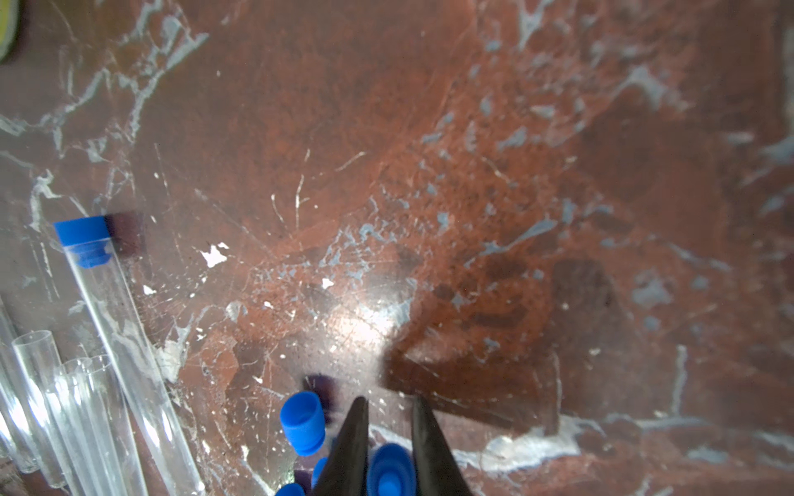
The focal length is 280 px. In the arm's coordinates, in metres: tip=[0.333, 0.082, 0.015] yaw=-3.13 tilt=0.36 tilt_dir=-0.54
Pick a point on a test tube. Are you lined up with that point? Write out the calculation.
Test tube: pixel (84, 234)
Spot straight below the gripper: (389, 408)
Offset right in the picture ≈ -0.138 m
Offset up in the picture ≈ 0.048 m
Picture right, in the arm's axes = (cos(yaw), sin(yaw)) = (cos(-3.13), sin(-3.13)) = (-1.000, -0.012)
Picture up, in the arm's axes = (-sin(yaw), cos(yaw)) = (0.012, -1.000)
Move = offset right · picture right + offset up · picture up = -0.138 · (-1.000, -0.012) + 0.048 · (0.012, -1.000) = (0.139, -0.046) m
Goal = tip + move = (0.333, 0.082) + (0.139, -0.046) = (0.472, 0.036) m
Distance to move = √(0.139² + (-0.046)²) = 0.146 m
Lined up (within 0.02 m)? 0.146 ≥ 0.02, so no
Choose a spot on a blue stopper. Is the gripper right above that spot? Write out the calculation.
Blue stopper: pixel (302, 416)
Spot straight below the gripper: (389, 408)
Offset right in the picture ≈ -0.034 m
Offset up in the picture ≈ -0.011 m
Picture right, in the arm's axes = (cos(yaw), sin(yaw)) = (cos(-3.13), sin(-3.13)) = (-1.000, -0.012)
Picture up, in the arm's axes = (-sin(yaw), cos(yaw)) = (0.012, -1.000)
Move = offset right · picture right + offset up · picture up = -0.034 · (-1.000, -0.012) + (-0.011) · (0.012, -1.000) = (0.034, 0.011) m
Goal = tip + move = (0.333, 0.082) + (0.034, 0.011) = (0.367, 0.093) m
Distance to move = √(0.034² + 0.011²) = 0.036 m
Lined up (within 0.02 m)? 0.036 ≥ 0.02, so no
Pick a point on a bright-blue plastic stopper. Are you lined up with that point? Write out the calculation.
Bright-blue plastic stopper: pixel (324, 460)
Spot straight below the gripper: (389, 408)
Offset right in the picture ≈ -0.007 m
Offset up in the picture ≈ 0.011 m, ignoring height (the point only appears below the landing spot because of the viewpoint)
Picture right, in the arm's axes = (cos(yaw), sin(yaw)) = (cos(-3.13), sin(-3.13)) = (-1.000, -0.012)
Picture up, in the arm's axes = (-sin(yaw), cos(yaw)) = (0.012, -1.000)
Move = offset right · picture right + offset up · picture up = -0.007 · (-1.000, -0.012) + 0.011 · (0.012, -1.000) = (0.007, -0.011) m
Goal = tip + move = (0.333, 0.082) + (0.007, -0.011) = (0.340, 0.071) m
Distance to move = √(0.007² + (-0.011)²) = 0.013 m
Lined up (within 0.02 m)? 0.013 < 0.02, so yes
